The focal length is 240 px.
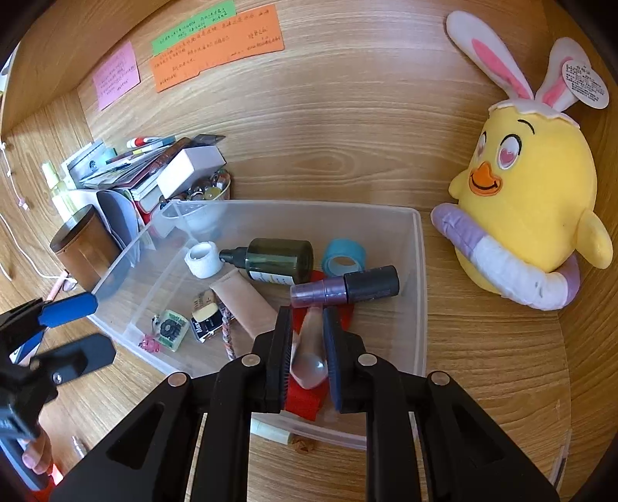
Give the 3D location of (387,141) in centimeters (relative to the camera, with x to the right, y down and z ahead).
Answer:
(9.6, -13.4, 24.1)

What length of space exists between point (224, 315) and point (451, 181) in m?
0.29

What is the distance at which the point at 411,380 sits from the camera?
0.233ft

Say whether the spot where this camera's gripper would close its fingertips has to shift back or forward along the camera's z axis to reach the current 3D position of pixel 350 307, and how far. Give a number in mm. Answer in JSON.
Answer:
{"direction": "forward", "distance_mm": 64}

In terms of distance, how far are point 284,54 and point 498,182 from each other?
0.25 metres

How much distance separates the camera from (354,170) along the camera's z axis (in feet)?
0.92

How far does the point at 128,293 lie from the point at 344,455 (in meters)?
0.25

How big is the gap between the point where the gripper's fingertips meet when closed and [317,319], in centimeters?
1.9

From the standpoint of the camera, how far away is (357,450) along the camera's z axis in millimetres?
120

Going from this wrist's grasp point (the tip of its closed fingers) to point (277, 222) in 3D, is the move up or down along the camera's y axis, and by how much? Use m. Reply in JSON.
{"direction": "up", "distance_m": 0.068}

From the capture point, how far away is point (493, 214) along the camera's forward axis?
131 millimetres

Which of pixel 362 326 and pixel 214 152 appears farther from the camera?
pixel 214 152

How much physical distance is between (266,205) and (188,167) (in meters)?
0.13

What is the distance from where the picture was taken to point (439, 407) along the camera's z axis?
52 millimetres

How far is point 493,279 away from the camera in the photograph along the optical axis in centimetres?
12.2

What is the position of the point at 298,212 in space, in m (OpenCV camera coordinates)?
(-0.005, -0.038, 0.202)

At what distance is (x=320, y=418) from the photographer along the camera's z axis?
13.5cm

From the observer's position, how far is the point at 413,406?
0.06 meters

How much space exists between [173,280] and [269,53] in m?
0.29

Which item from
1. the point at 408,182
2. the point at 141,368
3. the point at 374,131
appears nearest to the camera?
the point at 141,368

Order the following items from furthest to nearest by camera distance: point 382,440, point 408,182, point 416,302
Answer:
point 408,182
point 416,302
point 382,440

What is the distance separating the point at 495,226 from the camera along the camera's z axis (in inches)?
5.08

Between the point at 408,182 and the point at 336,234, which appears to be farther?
the point at 408,182

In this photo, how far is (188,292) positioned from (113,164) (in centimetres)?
23.3

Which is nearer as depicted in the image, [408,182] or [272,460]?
[272,460]

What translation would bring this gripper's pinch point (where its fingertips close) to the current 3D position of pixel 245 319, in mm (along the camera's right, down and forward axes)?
(-46, 11, 45)

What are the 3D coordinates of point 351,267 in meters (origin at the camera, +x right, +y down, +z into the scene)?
(0.040, 0.009, 0.202)
